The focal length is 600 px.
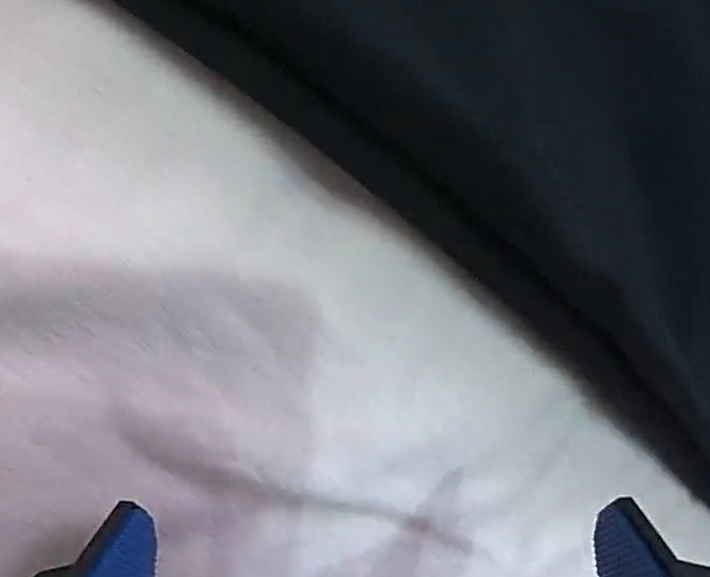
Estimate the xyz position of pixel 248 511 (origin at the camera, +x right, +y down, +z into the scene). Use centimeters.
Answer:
(-2.5, 5.2, 13.2)

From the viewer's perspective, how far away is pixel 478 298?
155mm

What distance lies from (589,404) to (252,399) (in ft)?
0.383

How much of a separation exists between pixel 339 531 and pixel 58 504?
0.233 feet

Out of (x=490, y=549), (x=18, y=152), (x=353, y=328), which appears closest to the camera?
(x=18, y=152)

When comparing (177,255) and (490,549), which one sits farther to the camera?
(490,549)

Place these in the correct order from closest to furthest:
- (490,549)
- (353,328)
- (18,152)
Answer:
(18,152)
(353,328)
(490,549)

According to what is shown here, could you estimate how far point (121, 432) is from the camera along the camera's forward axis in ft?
0.375

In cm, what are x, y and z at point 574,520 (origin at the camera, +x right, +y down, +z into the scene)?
(8.0, 8.3, 19.6)

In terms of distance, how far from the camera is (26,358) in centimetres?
10.3

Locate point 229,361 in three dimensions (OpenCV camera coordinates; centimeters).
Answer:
(-2.6, 1.5, 12.3)

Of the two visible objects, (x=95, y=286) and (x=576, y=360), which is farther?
(x=576, y=360)

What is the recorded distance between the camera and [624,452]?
204 mm

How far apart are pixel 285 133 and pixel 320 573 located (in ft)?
0.359

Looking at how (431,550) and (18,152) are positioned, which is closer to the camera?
(18,152)

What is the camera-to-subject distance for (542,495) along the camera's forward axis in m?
0.183

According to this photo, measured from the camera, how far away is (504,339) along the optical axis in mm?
162

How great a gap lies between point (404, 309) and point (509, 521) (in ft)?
0.280

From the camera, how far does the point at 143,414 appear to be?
116mm

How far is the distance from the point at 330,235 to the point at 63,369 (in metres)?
0.063

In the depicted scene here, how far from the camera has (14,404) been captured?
10.2cm

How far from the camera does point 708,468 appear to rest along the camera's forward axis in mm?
245
